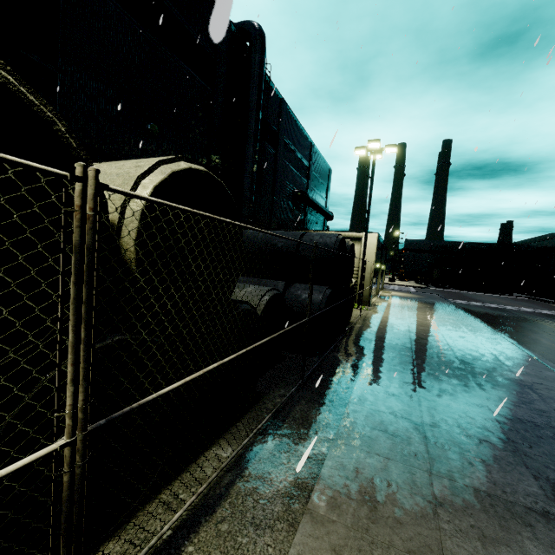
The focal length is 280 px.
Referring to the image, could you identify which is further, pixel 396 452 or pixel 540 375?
pixel 540 375

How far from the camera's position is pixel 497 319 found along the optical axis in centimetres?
1917

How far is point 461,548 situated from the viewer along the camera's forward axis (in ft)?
8.48

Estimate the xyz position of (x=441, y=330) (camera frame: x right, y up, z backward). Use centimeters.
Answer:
(735, -239, -1241)

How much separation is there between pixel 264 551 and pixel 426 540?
1527 mm

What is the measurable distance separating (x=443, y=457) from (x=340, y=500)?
1.84 metres

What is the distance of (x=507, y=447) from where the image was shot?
4191 mm

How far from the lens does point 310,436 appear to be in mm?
4316

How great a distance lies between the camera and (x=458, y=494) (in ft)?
10.5

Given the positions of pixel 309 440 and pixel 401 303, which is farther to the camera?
pixel 401 303

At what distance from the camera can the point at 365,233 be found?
17328mm

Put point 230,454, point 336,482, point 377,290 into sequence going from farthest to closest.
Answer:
1. point 377,290
2. point 230,454
3. point 336,482

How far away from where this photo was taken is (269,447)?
3.96m

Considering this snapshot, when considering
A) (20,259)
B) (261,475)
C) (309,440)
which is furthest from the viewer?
(309,440)

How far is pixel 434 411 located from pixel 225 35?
18748 mm

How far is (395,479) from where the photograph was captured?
11.0 ft

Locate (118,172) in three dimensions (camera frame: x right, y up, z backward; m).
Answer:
(-1.58, 1.05, -2.76)

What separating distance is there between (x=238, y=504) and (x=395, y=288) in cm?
4367

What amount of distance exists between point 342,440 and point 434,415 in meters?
2.07

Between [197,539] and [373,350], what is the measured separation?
22.9 feet

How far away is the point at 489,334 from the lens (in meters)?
12.6

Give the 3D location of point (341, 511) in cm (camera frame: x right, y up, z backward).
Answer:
(66, -241, -287)
